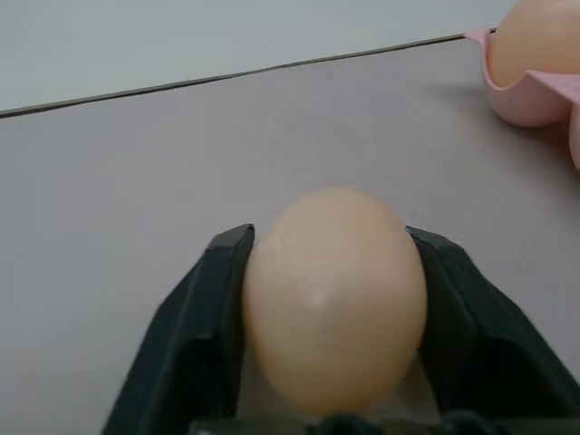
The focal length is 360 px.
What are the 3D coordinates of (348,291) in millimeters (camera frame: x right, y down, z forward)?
(10, 13, 64)

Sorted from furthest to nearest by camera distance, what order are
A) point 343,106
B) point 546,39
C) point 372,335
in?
point 343,106 > point 546,39 > point 372,335

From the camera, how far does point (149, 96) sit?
15.7 cm

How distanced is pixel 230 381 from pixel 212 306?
0.01 m

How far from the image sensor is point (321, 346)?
6.2 cm

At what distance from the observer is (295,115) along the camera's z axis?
5.91 inches

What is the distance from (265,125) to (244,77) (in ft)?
0.13

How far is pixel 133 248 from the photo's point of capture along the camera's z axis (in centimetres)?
10.6

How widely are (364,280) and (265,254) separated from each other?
2.1 cm

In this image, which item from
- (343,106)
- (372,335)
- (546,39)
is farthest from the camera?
(343,106)

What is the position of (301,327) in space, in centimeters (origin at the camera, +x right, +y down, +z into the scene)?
(0.2, 1.9, 6.4)

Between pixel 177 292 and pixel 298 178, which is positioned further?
pixel 298 178

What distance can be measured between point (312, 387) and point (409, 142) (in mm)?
106

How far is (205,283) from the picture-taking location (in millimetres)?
67

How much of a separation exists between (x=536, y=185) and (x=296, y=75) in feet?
0.36

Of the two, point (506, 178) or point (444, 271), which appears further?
point (506, 178)

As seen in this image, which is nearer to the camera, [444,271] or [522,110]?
[444,271]

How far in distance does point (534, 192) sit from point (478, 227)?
30 millimetres

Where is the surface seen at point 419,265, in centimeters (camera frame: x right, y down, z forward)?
(2.7, 1.0, 7.4)

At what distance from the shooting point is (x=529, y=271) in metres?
0.10

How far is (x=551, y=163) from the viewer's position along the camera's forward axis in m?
0.13

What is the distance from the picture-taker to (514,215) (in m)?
0.12

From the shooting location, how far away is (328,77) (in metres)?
0.17
